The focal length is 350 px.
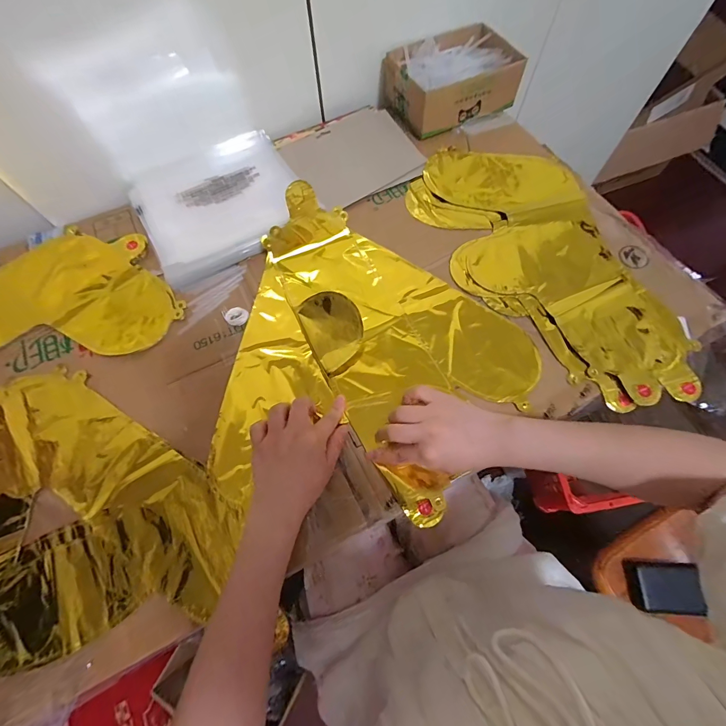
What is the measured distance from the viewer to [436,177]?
540mm

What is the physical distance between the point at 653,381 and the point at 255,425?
1.504 ft

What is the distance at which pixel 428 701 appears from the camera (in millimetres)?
271

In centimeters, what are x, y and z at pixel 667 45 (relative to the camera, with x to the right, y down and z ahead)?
(76.6, -79.8, 88.7)

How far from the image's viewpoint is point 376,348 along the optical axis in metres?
0.44

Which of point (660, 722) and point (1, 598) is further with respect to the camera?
point (1, 598)

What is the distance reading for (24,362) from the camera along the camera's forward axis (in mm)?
440

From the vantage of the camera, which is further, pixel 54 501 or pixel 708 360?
pixel 708 360

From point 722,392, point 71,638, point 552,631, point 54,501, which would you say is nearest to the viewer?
point 552,631

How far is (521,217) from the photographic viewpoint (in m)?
0.50

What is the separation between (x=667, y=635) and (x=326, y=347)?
375 mm

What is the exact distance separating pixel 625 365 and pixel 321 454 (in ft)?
1.22

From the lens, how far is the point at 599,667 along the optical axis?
227 mm

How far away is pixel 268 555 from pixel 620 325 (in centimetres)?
47.5

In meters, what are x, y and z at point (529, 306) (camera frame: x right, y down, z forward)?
(0.212, -0.072, 0.451)

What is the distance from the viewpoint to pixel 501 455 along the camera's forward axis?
13.32 inches

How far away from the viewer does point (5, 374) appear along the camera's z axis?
448 mm

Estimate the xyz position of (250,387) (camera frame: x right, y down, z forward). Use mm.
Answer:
(-132, 28, 415)

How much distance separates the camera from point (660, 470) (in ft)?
1.04

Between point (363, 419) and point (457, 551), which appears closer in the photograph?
point (363, 419)

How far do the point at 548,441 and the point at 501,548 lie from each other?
238 mm

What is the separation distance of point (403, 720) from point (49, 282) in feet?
2.10

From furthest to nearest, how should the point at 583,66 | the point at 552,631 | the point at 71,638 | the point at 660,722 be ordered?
the point at 583,66 > the point at 71,638 > the point at 552,631 > the point at 660,722
